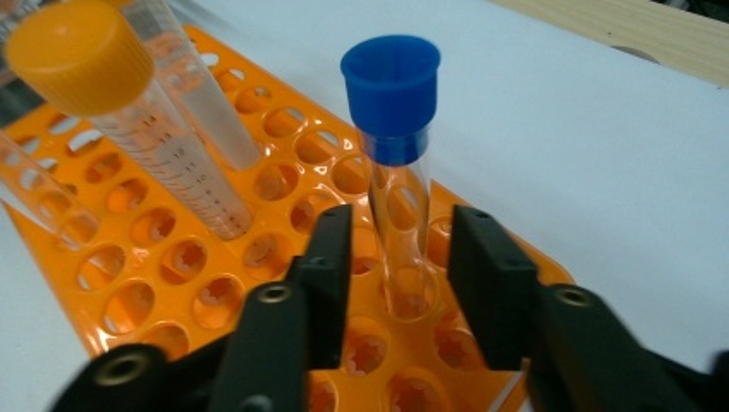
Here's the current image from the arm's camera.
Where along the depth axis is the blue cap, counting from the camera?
57 millimeters

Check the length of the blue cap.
23 millimeters

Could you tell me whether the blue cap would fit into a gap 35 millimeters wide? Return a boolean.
true

